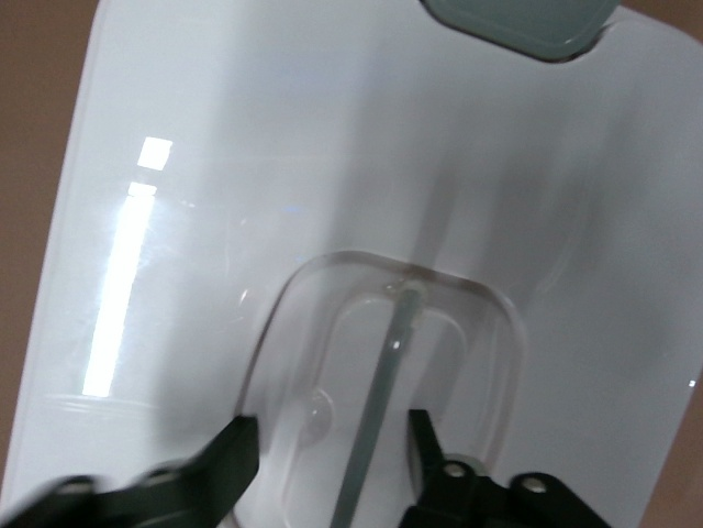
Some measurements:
Query: How far does the camera sit from the point at [213, 45]?
[A] 10.2 centimeters [B] 21.6 centimeters [C] 14.8 centimeters [D] 31.4 centimeters
Result: [C]
Query: Depth to the point at [681, 338], please.
[A] 65.1 centimeters [B] 35.1 centimeters [C] 10.2 centimeters [D] 19.0 centimeters
Result: [D]
Query: does the point at [356, 250] sit further than 9.8 centimeters away from the lens
[A] No [B] Yes
Result: [B]
